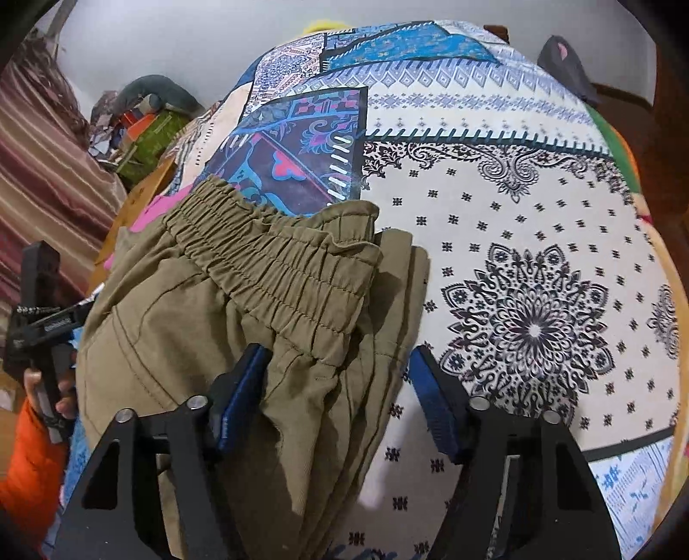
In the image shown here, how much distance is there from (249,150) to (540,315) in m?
0.258

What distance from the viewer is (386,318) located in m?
0.129

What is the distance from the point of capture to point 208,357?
12.5cm

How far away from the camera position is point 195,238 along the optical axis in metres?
0.160

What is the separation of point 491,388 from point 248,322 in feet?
0.411

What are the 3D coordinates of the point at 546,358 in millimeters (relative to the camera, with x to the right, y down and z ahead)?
(104, 35, 98)

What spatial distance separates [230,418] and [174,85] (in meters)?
1.857

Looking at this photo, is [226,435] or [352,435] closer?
[226,435]

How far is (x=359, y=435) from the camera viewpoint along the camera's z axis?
0.104 m

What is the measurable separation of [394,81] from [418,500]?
30.1cm

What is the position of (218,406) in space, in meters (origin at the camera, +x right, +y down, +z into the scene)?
(-0.037, 0.037, 0.071)

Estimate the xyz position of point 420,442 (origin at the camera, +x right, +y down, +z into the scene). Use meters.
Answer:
(0.035, 0.064, 0.094)

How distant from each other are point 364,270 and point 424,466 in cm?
9.3

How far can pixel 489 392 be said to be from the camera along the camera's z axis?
100 mm

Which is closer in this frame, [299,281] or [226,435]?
[226,435]

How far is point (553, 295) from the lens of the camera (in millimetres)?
109

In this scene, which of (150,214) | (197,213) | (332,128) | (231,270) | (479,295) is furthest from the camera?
(150,214)

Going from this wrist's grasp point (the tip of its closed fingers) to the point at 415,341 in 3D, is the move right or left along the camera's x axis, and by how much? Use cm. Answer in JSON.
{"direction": "right", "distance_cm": 3.8}

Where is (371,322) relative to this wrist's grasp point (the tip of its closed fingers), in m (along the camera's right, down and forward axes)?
(0.016, -0.019, 0.001)

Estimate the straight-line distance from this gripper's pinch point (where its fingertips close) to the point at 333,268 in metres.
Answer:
0.046

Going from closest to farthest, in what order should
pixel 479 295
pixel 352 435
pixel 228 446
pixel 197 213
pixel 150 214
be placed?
pixel 228 446, pixel 352 435, pixel 479 295, pixel 197 213, pixel 150 214

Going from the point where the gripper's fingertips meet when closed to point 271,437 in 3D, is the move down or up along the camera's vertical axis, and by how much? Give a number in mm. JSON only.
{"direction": "down", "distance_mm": 32}

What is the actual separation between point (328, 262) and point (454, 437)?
3.83 inches

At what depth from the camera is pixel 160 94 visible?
3.327 ft

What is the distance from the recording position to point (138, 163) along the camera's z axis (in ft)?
3.785

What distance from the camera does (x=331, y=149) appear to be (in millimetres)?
188
